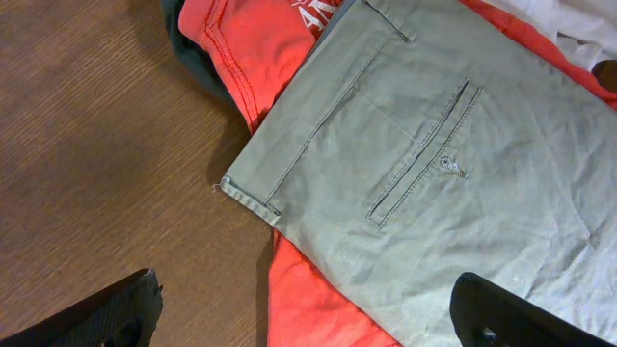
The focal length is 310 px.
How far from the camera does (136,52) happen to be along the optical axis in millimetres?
256

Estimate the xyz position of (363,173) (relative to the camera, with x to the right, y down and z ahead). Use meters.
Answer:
(0.043, 0.001, 0.233)

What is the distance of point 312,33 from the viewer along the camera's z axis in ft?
0.77

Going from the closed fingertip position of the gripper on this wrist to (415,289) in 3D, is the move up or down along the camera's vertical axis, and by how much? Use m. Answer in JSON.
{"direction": "down", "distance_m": 0.054}

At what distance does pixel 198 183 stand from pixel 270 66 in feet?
0.35

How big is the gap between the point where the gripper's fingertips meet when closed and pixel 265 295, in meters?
0.17

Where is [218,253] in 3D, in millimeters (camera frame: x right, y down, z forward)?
(-69, 64, 246)

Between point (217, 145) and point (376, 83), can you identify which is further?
point (217, 145)

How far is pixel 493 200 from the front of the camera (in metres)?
0.24

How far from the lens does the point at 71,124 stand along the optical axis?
24.3cm

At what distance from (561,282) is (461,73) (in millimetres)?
183

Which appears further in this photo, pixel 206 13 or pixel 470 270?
pixel 470 270

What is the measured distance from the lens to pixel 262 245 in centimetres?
25.1

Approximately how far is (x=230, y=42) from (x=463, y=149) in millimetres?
188

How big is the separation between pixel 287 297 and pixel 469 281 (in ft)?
0.58

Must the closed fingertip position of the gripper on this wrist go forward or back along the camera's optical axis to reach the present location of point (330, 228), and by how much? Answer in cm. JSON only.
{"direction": "forward", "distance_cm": 13.4}

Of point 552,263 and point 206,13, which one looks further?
point 552,263

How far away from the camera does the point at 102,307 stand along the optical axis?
6.9cm

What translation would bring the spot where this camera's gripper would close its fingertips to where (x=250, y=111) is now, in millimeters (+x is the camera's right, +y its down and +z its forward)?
(-38, -77, 123)

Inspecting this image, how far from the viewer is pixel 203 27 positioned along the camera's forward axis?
204mm

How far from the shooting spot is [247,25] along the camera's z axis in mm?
212

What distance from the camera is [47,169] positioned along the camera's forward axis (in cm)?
23.7

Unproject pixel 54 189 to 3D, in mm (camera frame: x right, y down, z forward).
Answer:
(-192, 13, 236)

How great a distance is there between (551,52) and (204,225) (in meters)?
0.33

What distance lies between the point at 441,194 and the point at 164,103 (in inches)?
9.11
